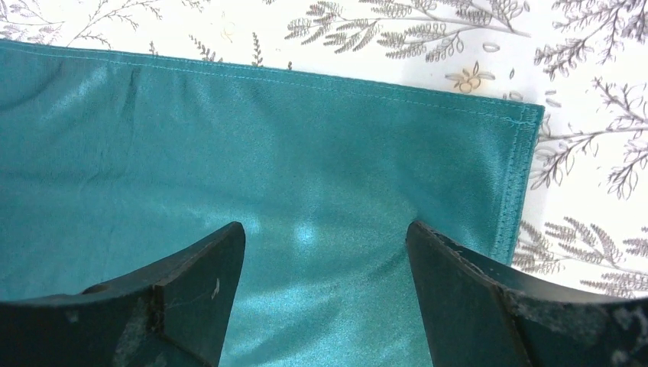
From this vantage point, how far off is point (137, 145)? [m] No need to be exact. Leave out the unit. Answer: 0.20
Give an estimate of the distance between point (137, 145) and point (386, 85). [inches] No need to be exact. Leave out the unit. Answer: 6
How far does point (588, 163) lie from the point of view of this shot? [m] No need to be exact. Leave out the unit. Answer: 0.13
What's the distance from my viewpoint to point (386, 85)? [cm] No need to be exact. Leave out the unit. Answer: 15
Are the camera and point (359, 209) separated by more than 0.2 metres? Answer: No.
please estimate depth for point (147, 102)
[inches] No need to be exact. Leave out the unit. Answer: 8
